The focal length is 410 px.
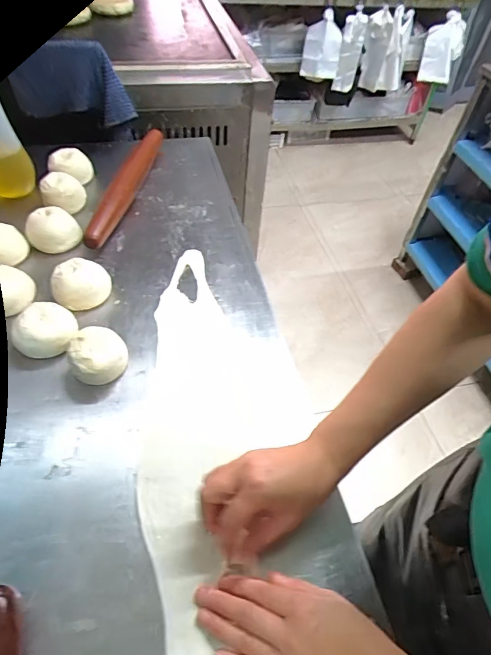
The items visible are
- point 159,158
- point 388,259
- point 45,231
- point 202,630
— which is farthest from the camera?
point 388,259

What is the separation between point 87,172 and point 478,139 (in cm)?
133.9

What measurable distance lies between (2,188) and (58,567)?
64.9 centimetres

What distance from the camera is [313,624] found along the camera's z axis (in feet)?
1.04

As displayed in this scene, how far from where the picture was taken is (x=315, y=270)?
1.96 meters

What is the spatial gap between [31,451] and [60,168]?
536 millimetres

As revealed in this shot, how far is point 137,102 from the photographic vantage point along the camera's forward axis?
93.9 centimetres

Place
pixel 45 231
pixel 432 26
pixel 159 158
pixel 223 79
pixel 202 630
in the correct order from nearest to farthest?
pixel 202 630 → pixel 45 231 → pixel 159 158 → pixel 223 79 → pixel 432 26

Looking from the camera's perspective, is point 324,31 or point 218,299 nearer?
point 218,299

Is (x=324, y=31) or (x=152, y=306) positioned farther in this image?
(x=324, y=31)

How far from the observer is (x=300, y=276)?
1.92m

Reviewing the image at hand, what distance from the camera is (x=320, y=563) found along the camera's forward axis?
1.303ft

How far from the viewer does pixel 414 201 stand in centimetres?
239.9

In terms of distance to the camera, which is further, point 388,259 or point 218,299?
point 388,259

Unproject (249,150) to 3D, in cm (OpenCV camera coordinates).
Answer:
(1.0, -46.8, 109.0)

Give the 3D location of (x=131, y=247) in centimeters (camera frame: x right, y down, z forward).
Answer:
(-18.6, -13.1, 67.5)

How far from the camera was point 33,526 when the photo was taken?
1.332 feet

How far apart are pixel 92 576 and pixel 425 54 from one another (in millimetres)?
2860

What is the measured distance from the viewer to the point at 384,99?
8.249 ft

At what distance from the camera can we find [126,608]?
362 millimetres

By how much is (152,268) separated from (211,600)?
1.481 feet

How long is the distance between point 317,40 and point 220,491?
2.64 m

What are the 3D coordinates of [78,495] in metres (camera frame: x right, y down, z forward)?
(-0.172, 0.173, 0.426)
